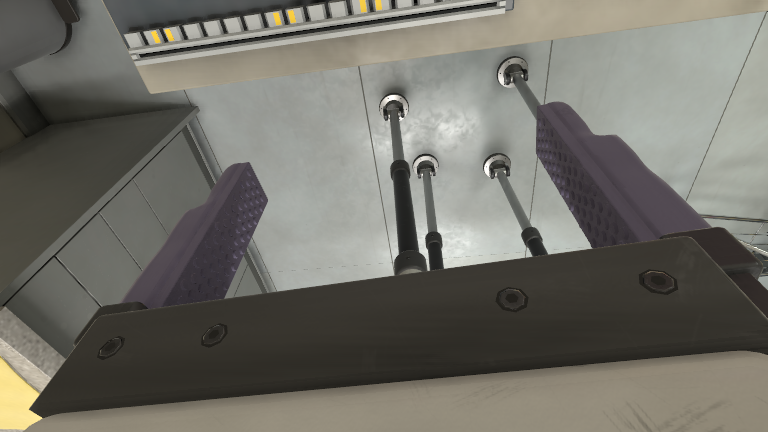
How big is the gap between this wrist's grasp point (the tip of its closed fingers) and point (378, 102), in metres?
1.203

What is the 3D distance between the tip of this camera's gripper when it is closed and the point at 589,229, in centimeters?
7.6

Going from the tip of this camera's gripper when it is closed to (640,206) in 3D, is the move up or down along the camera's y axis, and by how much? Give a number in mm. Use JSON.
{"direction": "down", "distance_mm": 21}

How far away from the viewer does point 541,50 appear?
118.3 centimetres

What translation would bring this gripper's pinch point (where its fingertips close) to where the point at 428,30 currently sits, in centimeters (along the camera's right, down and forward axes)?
(4.2, -16.0, 22.5)

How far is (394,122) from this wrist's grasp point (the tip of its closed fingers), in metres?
1.006

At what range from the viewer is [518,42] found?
1.250 ft

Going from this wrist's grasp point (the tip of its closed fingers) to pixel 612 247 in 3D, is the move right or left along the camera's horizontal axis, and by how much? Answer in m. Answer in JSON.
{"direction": "right", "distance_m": 0.035}

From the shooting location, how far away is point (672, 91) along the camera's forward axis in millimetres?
1251

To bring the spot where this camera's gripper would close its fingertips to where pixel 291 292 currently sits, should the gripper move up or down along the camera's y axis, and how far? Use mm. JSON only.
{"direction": "down", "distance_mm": 37}

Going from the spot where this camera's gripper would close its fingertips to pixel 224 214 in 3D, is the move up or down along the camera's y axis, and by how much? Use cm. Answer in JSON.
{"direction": "down", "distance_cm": 2.3}

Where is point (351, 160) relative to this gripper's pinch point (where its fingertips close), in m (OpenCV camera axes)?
(-0.125, -0.186, 1.288)

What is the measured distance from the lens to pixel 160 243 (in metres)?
1.069

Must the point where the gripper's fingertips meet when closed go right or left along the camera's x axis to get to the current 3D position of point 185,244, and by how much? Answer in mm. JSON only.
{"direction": "left", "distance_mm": 62}

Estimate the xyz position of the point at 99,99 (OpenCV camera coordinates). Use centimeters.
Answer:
(-98.1, -40.2, 131.5)

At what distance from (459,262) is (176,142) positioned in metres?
1.226

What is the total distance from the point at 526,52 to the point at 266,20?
41.47 inches

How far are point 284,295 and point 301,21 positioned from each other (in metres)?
0.346

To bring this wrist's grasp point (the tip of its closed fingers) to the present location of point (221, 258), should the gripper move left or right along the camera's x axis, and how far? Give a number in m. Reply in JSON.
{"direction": "left", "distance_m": 0.055}

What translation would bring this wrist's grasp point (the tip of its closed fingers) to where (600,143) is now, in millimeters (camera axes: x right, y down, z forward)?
(59, 3, -43)
